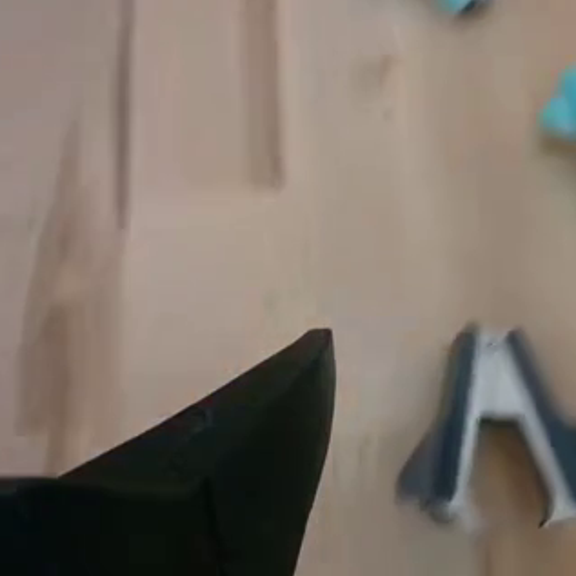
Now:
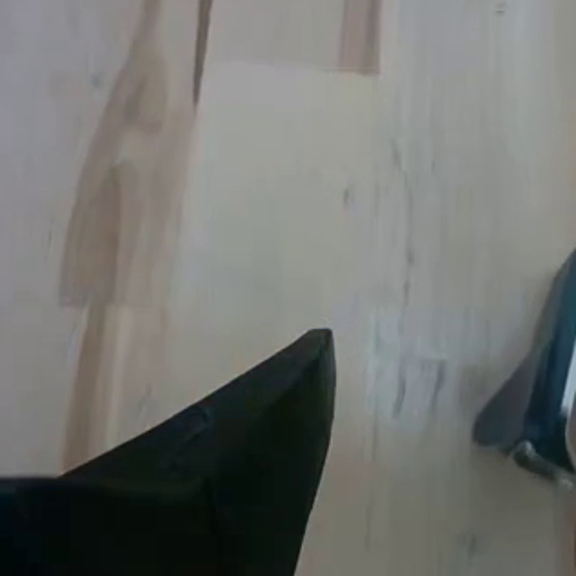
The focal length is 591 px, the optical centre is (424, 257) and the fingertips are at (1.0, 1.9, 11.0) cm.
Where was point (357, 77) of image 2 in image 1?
[267, 193]
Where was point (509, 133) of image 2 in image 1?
[403, 226]
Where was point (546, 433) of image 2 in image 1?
[454, 488]
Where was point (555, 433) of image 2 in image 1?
[462, 488]
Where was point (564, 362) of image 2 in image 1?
[463, 425]
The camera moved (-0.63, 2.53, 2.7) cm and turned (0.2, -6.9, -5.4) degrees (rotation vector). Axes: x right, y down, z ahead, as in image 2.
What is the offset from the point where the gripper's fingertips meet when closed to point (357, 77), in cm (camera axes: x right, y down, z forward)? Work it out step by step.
Match in image 1: (267, 193)
Lens distortion: small
Corrected for the turn = (267, 193) rotated by (-0.2, 6.9, 5.4) degrees = (348, 186)
Shift in y = 186 - 77 = 109 px
Pixels from centre = 186 - 257 = -71 px
Depth = (focal length × move down - pixels from centre × move ahead) / shift = (591 × 2.53 - (-71) × 2.7) / 109 = (1495.23 - (-191.7)) / 109 = 1686.93 / 109 = 15.5 cm
Right of the camera = (x - centre x) × depth / focal length = (357 - 424) × 15.5 / 591 = -1.8 cm
Down from the camera = (y - centre y) × depth / focal length = (77 - 257) × 15.5 / 591 = -4.7 cm
Offset = (right, down, depth) - fingertips = (-1.8, -4.7, 15.5) - (1.0, 1.9, 11.0) = (-2.8, -6.6, 4.5) cm
If I closed now, would that point be between the fingertips? no
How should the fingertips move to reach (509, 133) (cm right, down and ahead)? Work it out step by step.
Match in image 1: (403, 226)
Lens distortion: small
Corrected for the turn = (403, 226) rotated by (-0.2, 6.9, 5.4) degrees = (477, 229)
Shift in y = 229 - 133 = 96 px
Pixels from centre = 229 - 257 = -28 px
Depth = (focal length × move down - pixels from centre × move ahead) / shift = (591 × 2.53 - (-28) × 2.7) / 96 = (1495.23 - (-75.6)) / 96 = 1570.83 / 96 = 16.4 cm
Right of the camera = (x - centre x) × depth / focal length = (509 - 424) × 16.4 / 591 = 2.4 cm
Down from the camera = (y - centre y) × depth / focal length = (133 - 257) × 16.4 / 591 = -3.4 cm
Offset = (right, down, depth) - fingertips = (2.4, -3.4, 16.4) - (1.0, 1.9, 11.0) = (1.4, -5.3, 5.4) cm
If I closed now, would that point be between the fingertips? no
